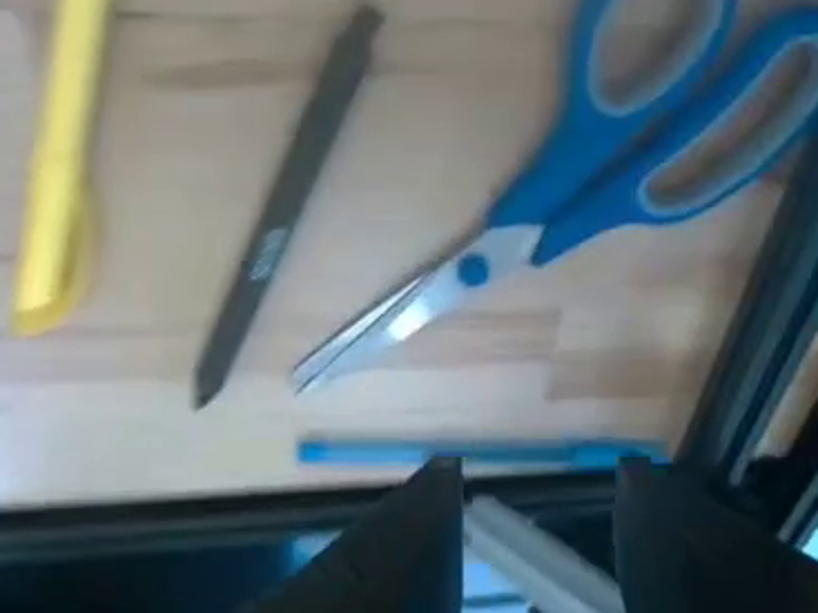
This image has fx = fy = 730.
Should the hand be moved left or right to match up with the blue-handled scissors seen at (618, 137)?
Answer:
right
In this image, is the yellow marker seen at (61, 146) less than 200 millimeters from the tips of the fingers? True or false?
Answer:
true
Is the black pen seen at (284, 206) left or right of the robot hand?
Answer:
left
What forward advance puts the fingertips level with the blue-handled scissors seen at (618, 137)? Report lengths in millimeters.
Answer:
110
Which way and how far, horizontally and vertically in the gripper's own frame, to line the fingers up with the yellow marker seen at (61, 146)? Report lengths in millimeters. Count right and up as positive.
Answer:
-108, 43
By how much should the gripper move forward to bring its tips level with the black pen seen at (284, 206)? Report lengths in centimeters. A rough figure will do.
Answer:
11
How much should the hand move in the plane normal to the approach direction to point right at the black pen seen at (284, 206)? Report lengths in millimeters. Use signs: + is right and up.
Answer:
-62, 25
